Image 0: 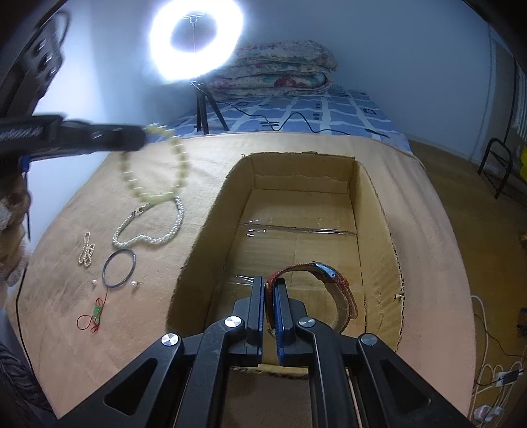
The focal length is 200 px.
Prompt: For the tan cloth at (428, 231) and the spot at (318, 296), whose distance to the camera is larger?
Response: tan cloth at (428, 231)

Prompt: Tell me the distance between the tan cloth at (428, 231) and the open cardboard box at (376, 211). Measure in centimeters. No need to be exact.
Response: 14

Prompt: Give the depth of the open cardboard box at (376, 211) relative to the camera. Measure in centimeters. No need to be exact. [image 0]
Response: 19

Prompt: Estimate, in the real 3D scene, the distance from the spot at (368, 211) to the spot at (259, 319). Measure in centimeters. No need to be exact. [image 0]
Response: 19

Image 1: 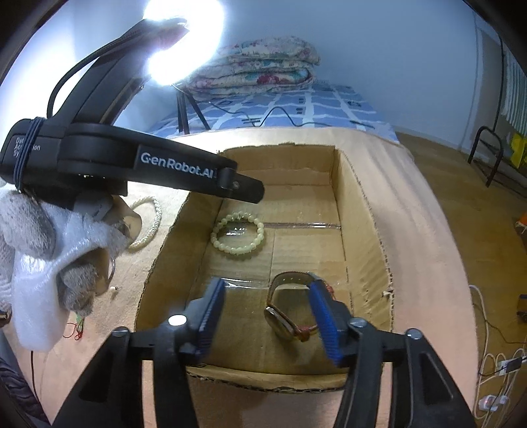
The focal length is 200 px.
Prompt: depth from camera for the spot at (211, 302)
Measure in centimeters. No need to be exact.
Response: 9

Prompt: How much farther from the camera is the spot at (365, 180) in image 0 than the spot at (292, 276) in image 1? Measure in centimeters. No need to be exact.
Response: 5

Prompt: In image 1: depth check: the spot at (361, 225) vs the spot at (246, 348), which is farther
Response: spot at (361, 225)

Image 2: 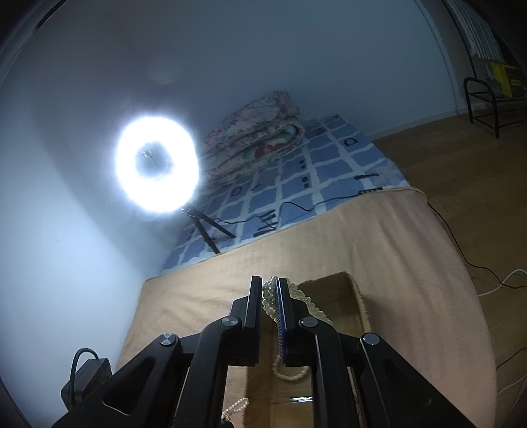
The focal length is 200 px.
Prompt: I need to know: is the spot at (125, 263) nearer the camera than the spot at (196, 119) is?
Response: yes

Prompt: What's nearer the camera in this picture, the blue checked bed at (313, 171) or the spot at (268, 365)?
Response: spot at (268, 365)

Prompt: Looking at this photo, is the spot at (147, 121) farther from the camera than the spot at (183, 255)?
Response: no

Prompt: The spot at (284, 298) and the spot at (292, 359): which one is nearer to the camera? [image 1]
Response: spot at (292, 359)

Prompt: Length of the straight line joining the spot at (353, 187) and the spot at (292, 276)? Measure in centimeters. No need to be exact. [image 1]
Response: 11

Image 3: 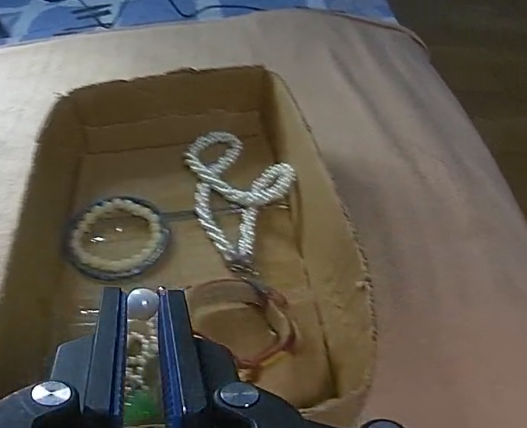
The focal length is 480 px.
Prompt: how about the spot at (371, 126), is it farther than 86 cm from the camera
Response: no

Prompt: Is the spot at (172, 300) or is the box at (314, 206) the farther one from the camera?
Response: box at (314, 206)

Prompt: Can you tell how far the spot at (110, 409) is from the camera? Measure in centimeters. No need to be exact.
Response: 7

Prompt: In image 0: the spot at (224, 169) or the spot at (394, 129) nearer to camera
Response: spot at (224, 169)

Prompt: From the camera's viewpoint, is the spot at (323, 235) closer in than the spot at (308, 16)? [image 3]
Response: yes

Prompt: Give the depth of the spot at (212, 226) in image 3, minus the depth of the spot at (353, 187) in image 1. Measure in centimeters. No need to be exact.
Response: 12

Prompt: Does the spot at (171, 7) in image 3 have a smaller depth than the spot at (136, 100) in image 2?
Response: yes

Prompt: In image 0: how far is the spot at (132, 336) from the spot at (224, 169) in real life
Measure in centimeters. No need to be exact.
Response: 33

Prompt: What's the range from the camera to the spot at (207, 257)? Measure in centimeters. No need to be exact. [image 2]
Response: 66

